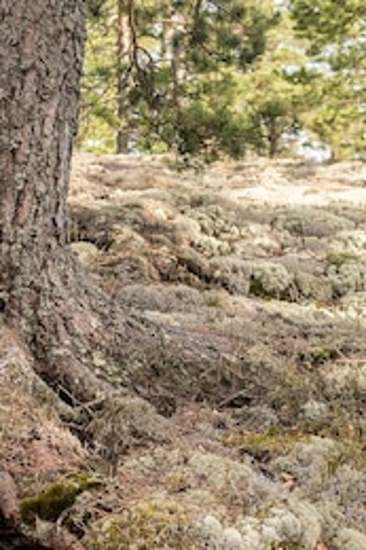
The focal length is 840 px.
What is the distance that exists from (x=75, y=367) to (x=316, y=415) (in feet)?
4.24

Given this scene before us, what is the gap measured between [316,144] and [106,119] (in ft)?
69.8

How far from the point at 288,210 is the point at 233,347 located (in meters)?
4.41

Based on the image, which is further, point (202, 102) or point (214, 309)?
point (202, 102)

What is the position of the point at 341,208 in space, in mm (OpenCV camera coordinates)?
(1880, -801, 10037)

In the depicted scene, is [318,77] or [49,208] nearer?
[49,208]

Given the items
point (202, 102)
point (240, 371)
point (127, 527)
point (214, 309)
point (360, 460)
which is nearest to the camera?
point (127, 527)

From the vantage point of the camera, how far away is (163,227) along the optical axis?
7655 millimetres

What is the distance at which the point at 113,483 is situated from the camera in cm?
305

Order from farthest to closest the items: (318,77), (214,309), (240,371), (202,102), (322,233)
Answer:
(318,77) → (322,233) → (202,102) → (214,309) → (240,371)

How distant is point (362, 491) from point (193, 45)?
434cm

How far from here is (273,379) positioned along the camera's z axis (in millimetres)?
4729

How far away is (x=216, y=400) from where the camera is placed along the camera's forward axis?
14.9ft

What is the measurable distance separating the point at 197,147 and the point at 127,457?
13.2 feet

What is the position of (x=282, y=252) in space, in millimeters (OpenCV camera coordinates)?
(914, -211, 7794)

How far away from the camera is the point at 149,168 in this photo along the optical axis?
11.3 meters

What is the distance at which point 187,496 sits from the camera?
118 inches

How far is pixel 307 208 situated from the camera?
9.50 metres

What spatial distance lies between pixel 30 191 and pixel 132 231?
10.5 ft

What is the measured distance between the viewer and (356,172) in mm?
13555

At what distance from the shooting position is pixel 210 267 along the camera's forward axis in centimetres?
677

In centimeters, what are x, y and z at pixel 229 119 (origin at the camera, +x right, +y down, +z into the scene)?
(39, -131, 700)
